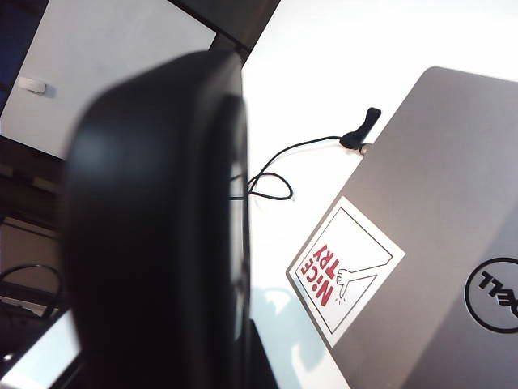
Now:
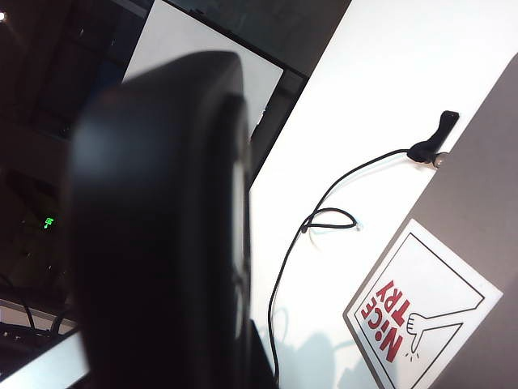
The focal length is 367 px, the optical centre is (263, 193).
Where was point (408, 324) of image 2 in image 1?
[337, 277]
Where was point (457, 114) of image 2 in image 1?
[380, 111]
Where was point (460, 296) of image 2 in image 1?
[375, 255]
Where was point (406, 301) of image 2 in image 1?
[336, 260]
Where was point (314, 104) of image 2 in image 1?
[255, 81]
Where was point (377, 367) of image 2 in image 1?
[313, 310]
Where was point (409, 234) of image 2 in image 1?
[340, 208]
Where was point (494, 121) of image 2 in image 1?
[407, 123]
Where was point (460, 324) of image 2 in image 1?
[375, 276]
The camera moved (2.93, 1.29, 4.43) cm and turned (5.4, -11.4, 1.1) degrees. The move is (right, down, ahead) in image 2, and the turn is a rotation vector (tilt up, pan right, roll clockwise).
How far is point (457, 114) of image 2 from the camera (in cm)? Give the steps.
Match in image 1: (380, 111)
Lens distortion: small
Without the rotation = (380, 111) rotated by (-5.4, 11.4, -1.1) degrees = (463, 138)
Disparity in y = 138 - 114 = 24 px
Pixels from centre = 138 - 193 = -55 px
Depth = (focal length * move down - pixels from centre * move ahead) / disparity = (367 * 1.29 - (-55) * 4.43) / 24 = (473.43 - (-243.65)) / 24 = 717.08 / 24 = 29.9 cm
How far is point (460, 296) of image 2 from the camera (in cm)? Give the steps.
Match in image 1: (375, 255)
Lens distortion: small
Without the rotation = (375, 255) rotated by (-5.4, 11.4, -1.1) degrees = (467, 295)
Disparity in x = 467 - 460 = 7 px, too small to triangulate
Depth by eye: about 20.4 cm
